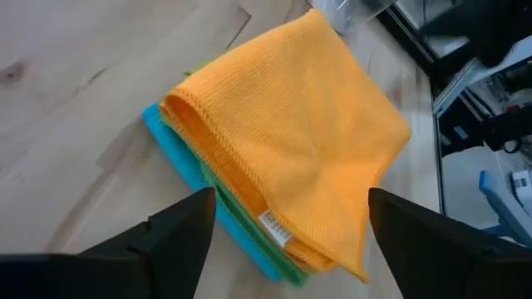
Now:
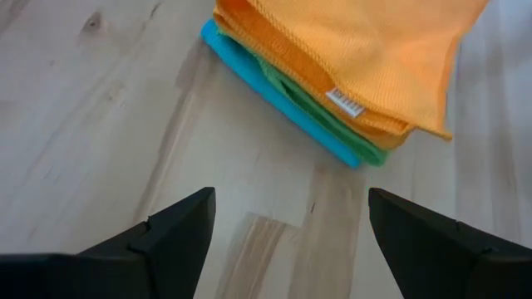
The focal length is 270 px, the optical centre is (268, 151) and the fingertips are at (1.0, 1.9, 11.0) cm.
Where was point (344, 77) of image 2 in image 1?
[279, 203]
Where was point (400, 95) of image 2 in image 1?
[328, 225]
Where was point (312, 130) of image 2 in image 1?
[239, 238]
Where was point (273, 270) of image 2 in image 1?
out of view
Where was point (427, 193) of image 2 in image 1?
out of view
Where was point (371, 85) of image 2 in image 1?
[303, 213]
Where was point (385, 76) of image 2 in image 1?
[316, 203]
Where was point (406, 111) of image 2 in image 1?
[331, 245]
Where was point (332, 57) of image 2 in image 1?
[270, 182]
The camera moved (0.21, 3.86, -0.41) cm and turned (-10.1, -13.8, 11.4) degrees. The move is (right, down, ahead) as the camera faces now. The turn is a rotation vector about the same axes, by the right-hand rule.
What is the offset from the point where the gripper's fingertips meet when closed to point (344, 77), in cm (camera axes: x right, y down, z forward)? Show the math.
Match in image 1: (279, 203)
Lens distortion: small
With the camera's turn undone = (279, 203) rotated by (10.1, 13.8, -11.4) degrees = (351, 146)
Shift in y = 146 - 77 = 69 px
Pixels from centre = 146 - 151 = -5 px
Depth = (focal length * move down - pixels from centre * move ahead) / shift = (270 * 3.86 - (-5) * (-0.41)) / 69 = (1042.2 - 2.05) / 69 = 1040.15 / 69 = 15.1 cm
Right of the camera = (x - centre x) * depth / focal length = (344 - 268) * 15.1 / 270 = 4.3 cm
Down from the camera = (y - centre y) * depth / focal length = (77 - 151) * 15.1 / 270 = -4.1 cm
From the fingertips = (right, down, depth) - fingertips = (4.3, -4.1, 15.1) - (1.0, 1.9, 11.0) = (3.3, -6.0, 4.1) cm
If I closed now, would that point be between the fingertips? no
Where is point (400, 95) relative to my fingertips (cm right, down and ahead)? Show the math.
Match in image 1: (328, 225)
Lens distortion: small
With the camera's turn undone = (328, 225) rotated by (10.1, 13.8, -11.4) degrees = (408, 160)
Shift in y = 160 - 95 = 65 px
Pixels from centre = 160 - 151 = 9 px
Depth = (focal length * move down - pixels from centre * move ahead) / shift = (270 * 3.86 - 9 * (-0.41)) / 65 = (1042.2 - (-3.69)) / 65 = 1045.89 / 65 = 16.1 cm
Right of the camera = (x - centre x) * depth / focal length = (400 - 268) * 16.1 / 270 = 7.9 cm
Down from the camera = (y - centre y) * depth / focal length = (95 - 151) * 16.1 / 270 = -3.3 cm
From the fingertips = (right, down, depth) - fingertips = (7.9, -3.3, 16.1) - (1.0, 1.9, 11.0) = (6.9, -5.2, 5.1) cm
If I closed now, would that point be between the fingertips? no
